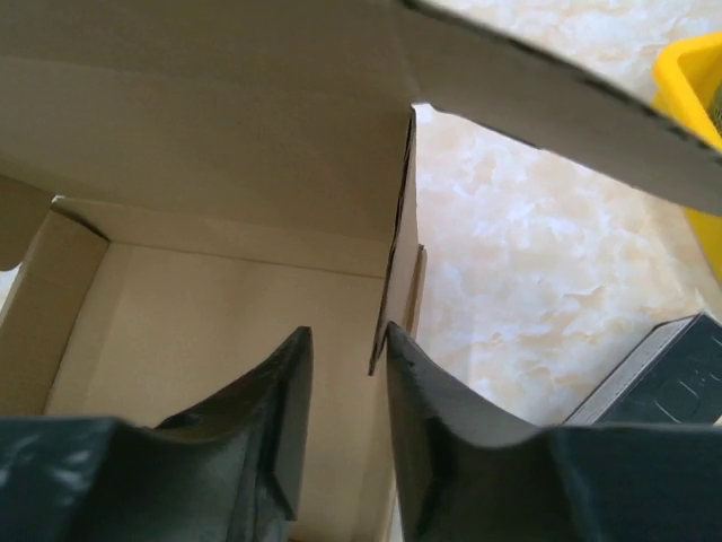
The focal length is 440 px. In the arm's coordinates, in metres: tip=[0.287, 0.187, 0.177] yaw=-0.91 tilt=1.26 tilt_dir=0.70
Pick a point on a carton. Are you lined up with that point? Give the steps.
Carton: at (282, 219)
Going straight down, the gripper lands at: (383, 393)
Error right in the image ≈ -0.049 m
Error up in the image ≈ 0.086 m
Image right, in the arm's axes = (cos(yaw), sin(yaw)) = (cos(-0.91), sin(-0.91)) = (0.614, -0.790)
Image up, in the arm's axes = (-sin(yaw), cos(yaw)) = (0.790, 0.614)
Move = error right × image right + error up × image up = -0.049 × (0.614, -0.790) + 0.086 × (0.790, 0.614) = (0.038, 0.092) m
Goal = tip + move = (0.287, 0.187) + (0.038, 0.092) = (0.325, 0.279) m
Length of the move = √(0.038² + 0.092²) = 0.100 m
Lined up (within 0.02 m)? 0.100 ≥ 0.02, so no
